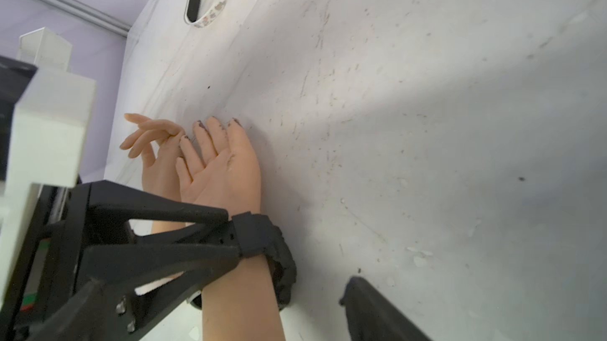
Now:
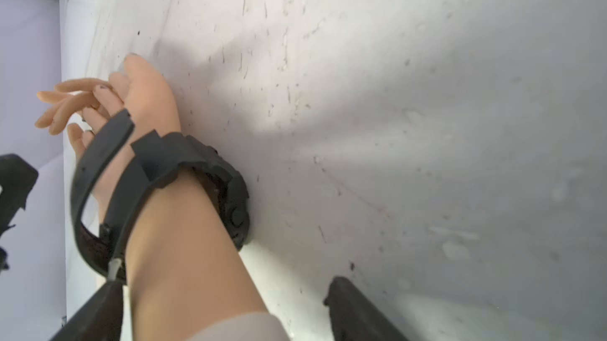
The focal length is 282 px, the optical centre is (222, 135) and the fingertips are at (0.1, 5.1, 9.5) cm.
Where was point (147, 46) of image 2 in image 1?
[215, 99]
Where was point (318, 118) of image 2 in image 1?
[346, 174]
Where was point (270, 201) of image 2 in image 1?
[306, 225]
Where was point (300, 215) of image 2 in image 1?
[328, 236]
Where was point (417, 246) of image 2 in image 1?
[399, 258]
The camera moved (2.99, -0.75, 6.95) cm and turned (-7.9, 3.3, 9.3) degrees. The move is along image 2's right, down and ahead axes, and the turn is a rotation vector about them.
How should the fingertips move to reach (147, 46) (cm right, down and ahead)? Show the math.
Match in image 1: (215, 99)
Lens distortion: small
With the camera's turn undone = (215, 99) rotated by (7.9, -3.3, -9.3) degrees = (189, 61)
Disparity in x = 189 - 147 = 42 px
Pixels from centre = 189 - 222 = -33 px
Depth = (focal length * move right - pixels from centre * move ahead) / disparity = (282 * 2.99 - (-33) * 6.95) / 42 = (843.18 - (-229.35)) / 42 = 1072.53 / 42 = 25.5 cm
Right of the camera ~ -6.8 cm
Down from the camera ~ -7.5 cm
Offset = (right, down, depth) - fingertips = (-6.8, -7.5, 25.5) - (0.1, 5.1, 9.5) = (-6.9, -12.6, 16.0) cm
Between the fingers? no
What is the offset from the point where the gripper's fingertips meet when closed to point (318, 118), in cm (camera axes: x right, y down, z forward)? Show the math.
Match in image 1: (346, 174)
Lens distortion: small
With the camera's turn undone = (346, 174) rotated by (7.9, -3.3, -9.3) degrees = (328, 116)
Disparity in x = 328 - 318 = 10 px
Pixels from centre = 328 - 222 = 106 px
Depth = (focal length * move right - pixels from centre * move ahead) / disparity = (282 * 2.99 - 106 * 6.95) / 10 = (843.18 - 736.7) / 10 = 106.48 / 10 = 10.6 cm
Right of the camera = (x - centre x) * depth / focal length = (318 - 222) * 10.6 / 282 = 3.6 cm
Down from the camera = (y - centre y) * depth / focal length = (118 - 135) * 10.6 / 282 = -0.6 cm
Offset = (right, down, depth) - fingertips = (3.6, -0.6, 10.6) - (0.1, 5.1, 9.5) = (3.5, -5.7, 1.1) cm
Between the fingers? no
